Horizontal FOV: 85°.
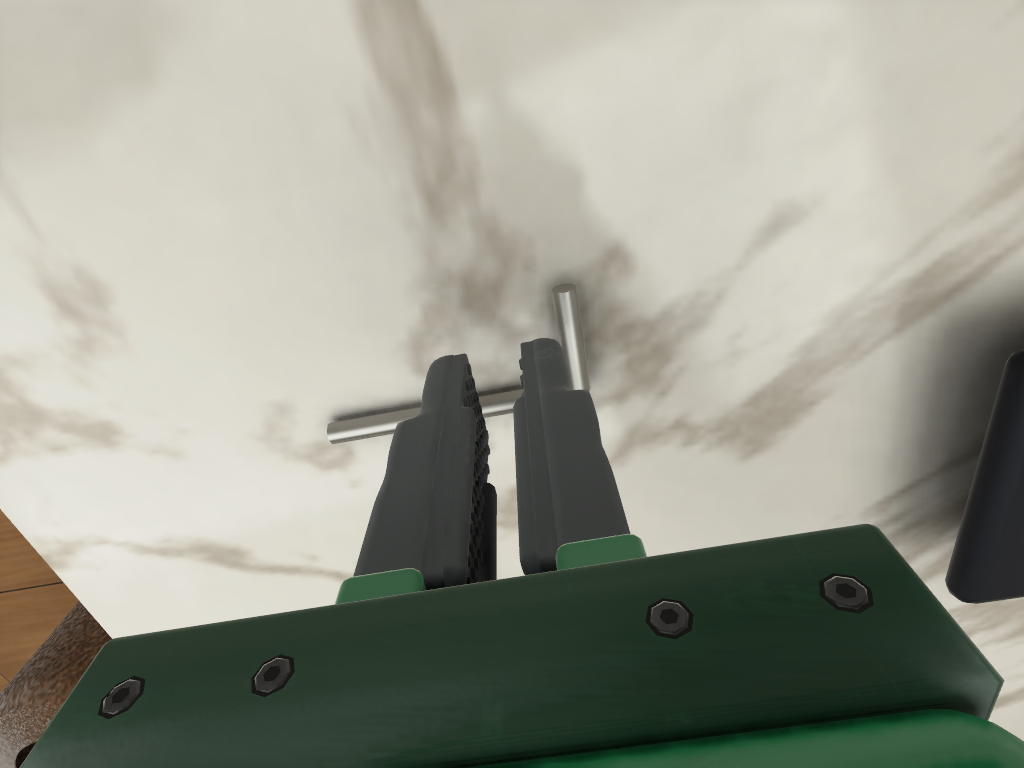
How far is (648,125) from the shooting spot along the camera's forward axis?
0.157 meters

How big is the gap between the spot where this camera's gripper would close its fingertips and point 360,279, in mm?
63

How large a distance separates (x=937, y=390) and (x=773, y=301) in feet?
0.252

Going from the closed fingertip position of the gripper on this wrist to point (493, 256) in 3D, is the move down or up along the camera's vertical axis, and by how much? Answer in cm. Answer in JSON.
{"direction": "up", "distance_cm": 4.2}

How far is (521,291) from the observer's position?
0.181 meters

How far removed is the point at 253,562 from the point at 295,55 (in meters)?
0.194

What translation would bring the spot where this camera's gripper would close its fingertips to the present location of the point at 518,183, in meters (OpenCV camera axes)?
(0.004, -0.061, 0.011)

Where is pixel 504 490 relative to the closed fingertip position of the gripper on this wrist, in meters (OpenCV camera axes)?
(-0.001, 0.040, 0.068)

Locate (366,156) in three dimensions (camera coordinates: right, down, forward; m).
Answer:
(-0.041, -0.065, 0.159)

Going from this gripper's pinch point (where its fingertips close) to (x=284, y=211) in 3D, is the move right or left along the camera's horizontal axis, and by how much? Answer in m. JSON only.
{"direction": "left", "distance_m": 0.065}

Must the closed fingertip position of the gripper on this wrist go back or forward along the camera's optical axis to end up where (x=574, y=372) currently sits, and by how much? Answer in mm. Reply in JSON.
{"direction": "forward", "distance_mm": 34}

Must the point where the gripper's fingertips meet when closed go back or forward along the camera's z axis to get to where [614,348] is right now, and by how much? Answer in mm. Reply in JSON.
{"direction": "forward", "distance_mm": 38}

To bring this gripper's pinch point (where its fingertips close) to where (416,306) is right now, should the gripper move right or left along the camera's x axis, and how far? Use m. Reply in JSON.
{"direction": "left", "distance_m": 0.029}

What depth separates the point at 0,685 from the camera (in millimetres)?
1656

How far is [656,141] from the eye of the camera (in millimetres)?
159

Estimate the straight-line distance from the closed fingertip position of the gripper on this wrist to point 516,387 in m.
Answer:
0.045

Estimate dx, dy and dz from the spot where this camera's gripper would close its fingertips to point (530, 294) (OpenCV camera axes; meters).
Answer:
(0.008, -0.031, 0.028)

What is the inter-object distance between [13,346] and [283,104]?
126 mm

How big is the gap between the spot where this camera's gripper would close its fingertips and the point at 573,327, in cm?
3.9

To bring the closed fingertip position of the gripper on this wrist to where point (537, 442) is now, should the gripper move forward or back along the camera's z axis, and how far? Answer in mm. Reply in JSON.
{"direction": "back", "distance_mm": 47}
